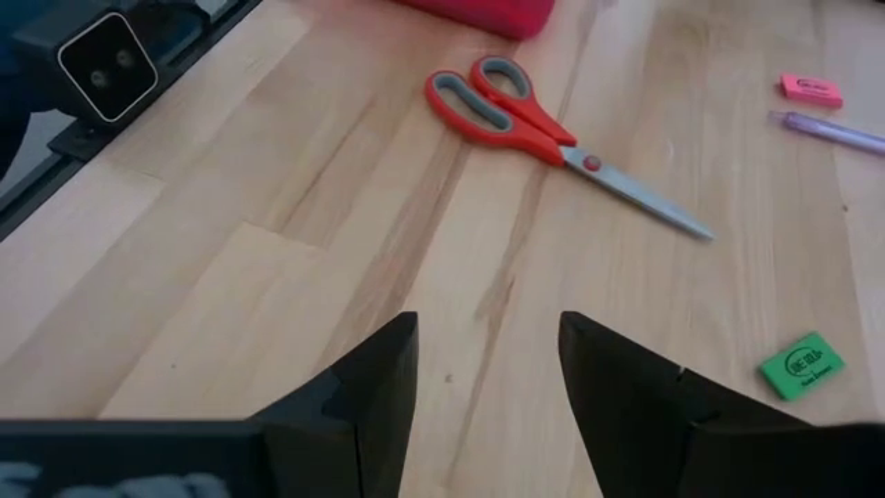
Robot, how far forward along the gripper's axis is the green eraser at (809, 361) from your fingertips? (Unit: cm) -> 9
Report the scissors at (520, 129)'s offset above or below the gripper's aim line in the gripper's own frame. (Unit: cm) Use signs: + is down. -> -3
For alignment with the green eraser at (809, 361), is a left correction of the hand required? -> No.
You're trying to reach the scissors at (520, 129). Move left or right? -> right
To get the green eraser at (809, 361) straight ahead of the gripper, up or down in its camera view? -> down
Looking at this photo, what's the depth of the scissors at (520, 129)? (Unit: cm) -> 27
